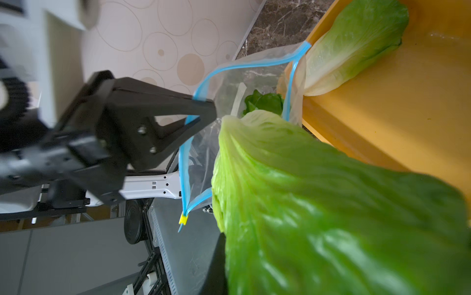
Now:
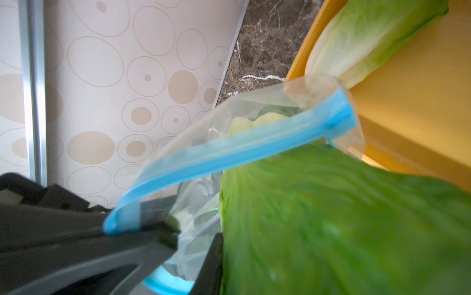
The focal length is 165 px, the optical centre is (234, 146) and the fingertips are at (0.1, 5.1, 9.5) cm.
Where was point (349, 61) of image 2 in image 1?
[327, 68]
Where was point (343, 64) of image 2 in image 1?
[321, 70]
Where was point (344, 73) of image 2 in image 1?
[323, 77]
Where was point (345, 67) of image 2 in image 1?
[324, 72]
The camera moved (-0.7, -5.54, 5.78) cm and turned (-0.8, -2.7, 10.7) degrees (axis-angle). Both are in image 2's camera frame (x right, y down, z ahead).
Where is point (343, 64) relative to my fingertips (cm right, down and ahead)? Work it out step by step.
In image 1: (321, 70)
Lens distortion: small, but non-square pixels can throw off triangulation
Depth ≈ 24.0 cm
Right of the camera ≈ 15.8 cm
Down from the camera ≈ -11.1 cm
From the fingertips = (right, down, depth) - fingertips = (15.8, -11.1, 24.0) - (0.1, 5.1, 9.5) = (15.7, -16.2, 14.5) cm
Between the fingers? no
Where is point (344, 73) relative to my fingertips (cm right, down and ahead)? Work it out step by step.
In image 1: (323, 77)
Lens distortion: small
Without the rotation = (323, 77) rotated by (0.8, 2.7, -10.7) degrees = (319, 56)
Parallax in x = 319 - 344 = -25 px
Pixels from centre = 319 - 234 = 85 px
Depth = (focal length × move right - pixels from centre × move ahead) / parallax = (165 × (-0.7) - 85 × 5.78) / (-25) = (-115.5 - 491.3) / (-25) = -606.8 / (-25) = 24.3 cm
Right of the camera ≈ 16.3 cm
Down from the camera ≈ -9.9 cm
From the fingertips = (right, down, depth) - fingertips = (16.3, -9.9, 24.3) - (0.1, 5.1, 9.5) = (16.2, -15.0, 14.8) cm
Between the fingers? no
